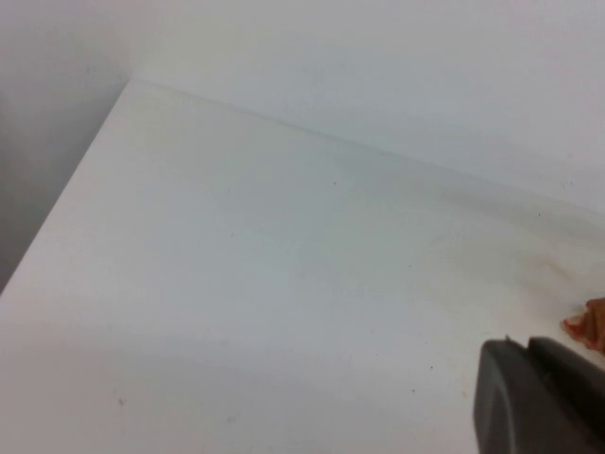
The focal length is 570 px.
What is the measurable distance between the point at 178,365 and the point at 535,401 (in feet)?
0.994

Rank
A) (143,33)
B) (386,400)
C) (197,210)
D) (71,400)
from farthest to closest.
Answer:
(143,33) > (197,210) > (386,400) > (71,400)

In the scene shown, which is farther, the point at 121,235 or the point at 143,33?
the point at 143,33

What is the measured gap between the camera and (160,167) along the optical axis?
510mm

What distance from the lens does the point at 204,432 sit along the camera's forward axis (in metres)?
0.336

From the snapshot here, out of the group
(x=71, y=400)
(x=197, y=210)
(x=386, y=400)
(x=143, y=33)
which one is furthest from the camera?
(x=143, y=33)

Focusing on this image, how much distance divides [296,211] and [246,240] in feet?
0.221

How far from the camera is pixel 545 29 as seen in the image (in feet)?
1.825

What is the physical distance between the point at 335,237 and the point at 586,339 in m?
0.229

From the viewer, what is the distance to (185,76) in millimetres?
596

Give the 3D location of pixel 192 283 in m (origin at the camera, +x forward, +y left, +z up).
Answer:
(0.417, 0.081, -0.037)

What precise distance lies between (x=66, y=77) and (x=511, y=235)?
1.577 ft

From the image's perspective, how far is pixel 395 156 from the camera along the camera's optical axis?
652 millimetres

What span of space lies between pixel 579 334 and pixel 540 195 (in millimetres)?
237

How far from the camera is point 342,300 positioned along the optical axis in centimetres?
44.7

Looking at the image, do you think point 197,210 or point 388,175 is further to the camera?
point 388,175

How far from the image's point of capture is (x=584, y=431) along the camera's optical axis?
0.083 metres

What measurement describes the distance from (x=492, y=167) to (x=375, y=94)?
0.170 metres

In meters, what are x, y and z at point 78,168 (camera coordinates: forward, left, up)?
(0.478, 0.187, 0.053)

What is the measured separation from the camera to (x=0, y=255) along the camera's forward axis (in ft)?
2.430

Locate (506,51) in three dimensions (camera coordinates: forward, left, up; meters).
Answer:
(0.571, -0.198, 0.178)

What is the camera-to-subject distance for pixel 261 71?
589 mm
